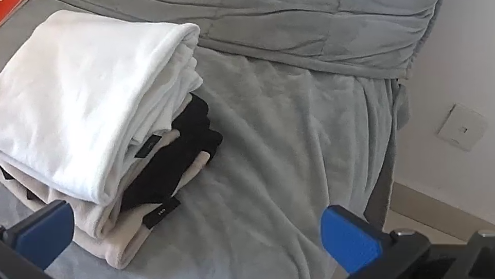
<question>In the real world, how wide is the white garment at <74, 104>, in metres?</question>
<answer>0.152 metres</answer>
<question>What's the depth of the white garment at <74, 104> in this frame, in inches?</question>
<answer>11.0 inches</answer>
